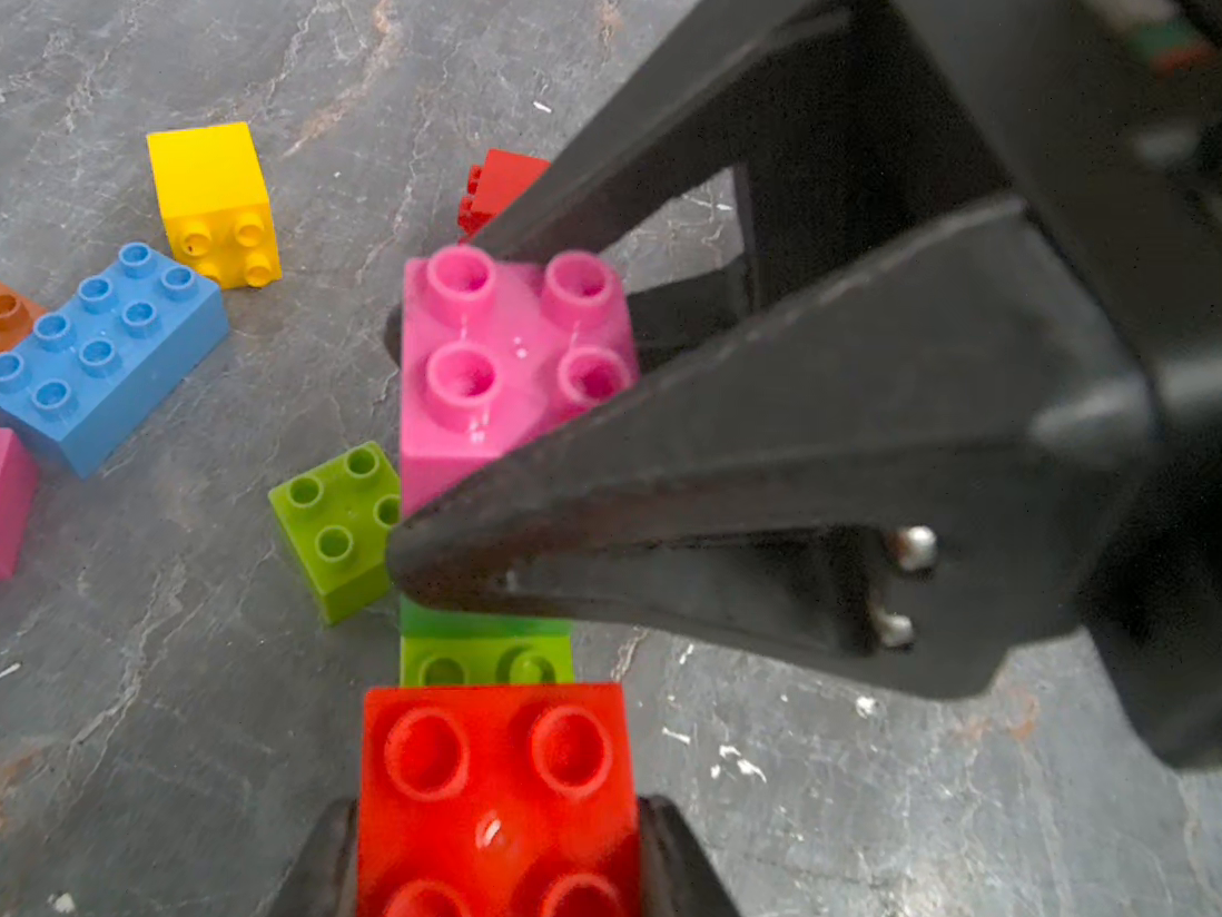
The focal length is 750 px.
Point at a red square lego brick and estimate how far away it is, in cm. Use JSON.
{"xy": [495, 779], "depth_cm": 8.6}
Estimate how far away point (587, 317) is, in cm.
10.1
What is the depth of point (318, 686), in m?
0.189
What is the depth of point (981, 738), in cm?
20.0
